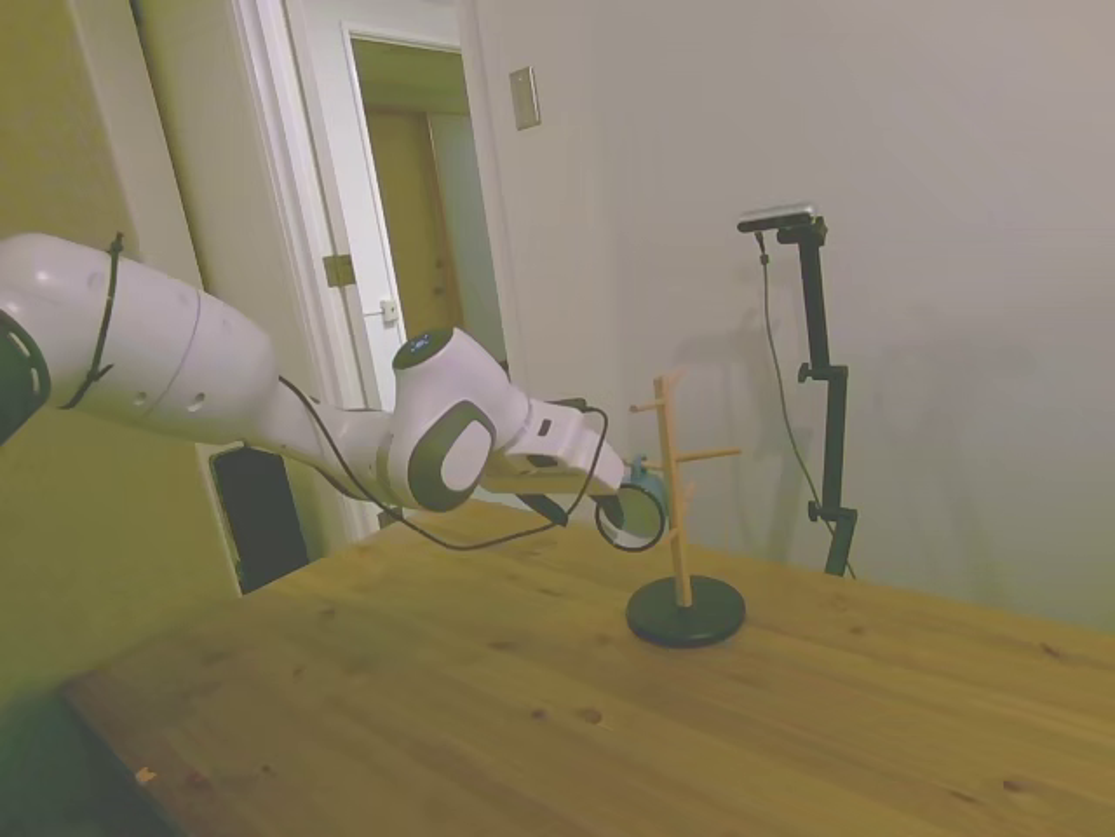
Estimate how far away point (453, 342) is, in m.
0.654
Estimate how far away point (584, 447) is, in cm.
72.3
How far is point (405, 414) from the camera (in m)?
0.641
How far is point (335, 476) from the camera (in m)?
0.694
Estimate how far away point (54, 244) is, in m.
0.419
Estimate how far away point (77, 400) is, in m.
0.435
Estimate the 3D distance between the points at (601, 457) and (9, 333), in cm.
50.9
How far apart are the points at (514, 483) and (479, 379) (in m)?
0.194
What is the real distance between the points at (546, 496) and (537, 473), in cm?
9.6
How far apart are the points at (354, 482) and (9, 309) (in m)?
0.338
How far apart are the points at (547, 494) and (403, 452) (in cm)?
28.8
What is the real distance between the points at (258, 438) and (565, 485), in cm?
33.1
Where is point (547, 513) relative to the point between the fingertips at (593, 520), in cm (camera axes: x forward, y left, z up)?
-0.1, 5.9, 0.9
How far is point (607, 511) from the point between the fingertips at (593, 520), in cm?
6.7
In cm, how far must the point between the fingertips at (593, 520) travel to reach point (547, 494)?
6.8
